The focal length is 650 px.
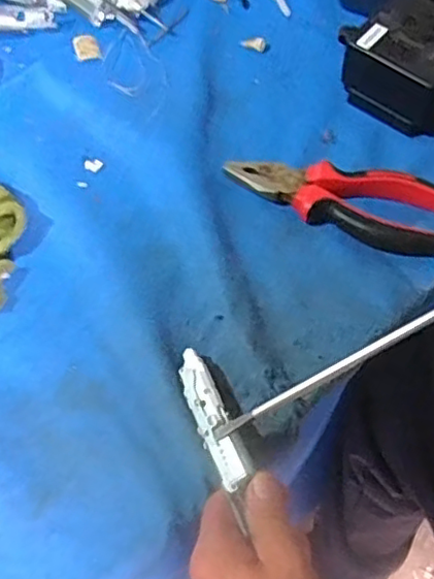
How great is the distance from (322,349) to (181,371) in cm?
8.8

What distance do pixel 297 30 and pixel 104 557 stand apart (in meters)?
0.434

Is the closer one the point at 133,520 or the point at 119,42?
the point at 133,520

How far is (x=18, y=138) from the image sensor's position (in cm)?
51.0

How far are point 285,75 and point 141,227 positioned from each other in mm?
183

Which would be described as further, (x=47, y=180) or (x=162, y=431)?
(x=47, y=180)

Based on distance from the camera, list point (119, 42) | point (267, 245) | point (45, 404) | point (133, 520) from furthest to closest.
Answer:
point (119, 42)
point (267, 245)
point (45, 404)
point (133, 520)

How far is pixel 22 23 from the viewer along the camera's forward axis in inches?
22.08

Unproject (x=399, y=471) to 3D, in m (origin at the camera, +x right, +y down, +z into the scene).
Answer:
(0.166, 0.166, 0.559)

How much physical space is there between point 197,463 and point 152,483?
0.028 meters

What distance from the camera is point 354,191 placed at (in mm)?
447

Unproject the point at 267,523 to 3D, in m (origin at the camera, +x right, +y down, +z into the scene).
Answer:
(0.026, 0.123, 0.322)

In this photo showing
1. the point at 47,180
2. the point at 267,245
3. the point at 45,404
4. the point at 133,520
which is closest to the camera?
the point at 133,520

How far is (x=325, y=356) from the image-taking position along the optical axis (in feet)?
1.294

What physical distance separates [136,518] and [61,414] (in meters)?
0.079

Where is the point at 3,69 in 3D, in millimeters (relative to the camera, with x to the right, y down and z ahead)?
(-165, -167, 553)

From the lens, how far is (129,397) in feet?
1.277

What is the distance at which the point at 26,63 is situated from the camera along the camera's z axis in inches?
21.70

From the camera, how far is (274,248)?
0.438 meters

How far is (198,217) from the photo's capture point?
44.9 cm

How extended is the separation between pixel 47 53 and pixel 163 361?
0.962 ft

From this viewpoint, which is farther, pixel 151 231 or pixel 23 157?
pixel 23 157

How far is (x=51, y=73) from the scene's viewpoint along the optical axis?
54.0 centimetres
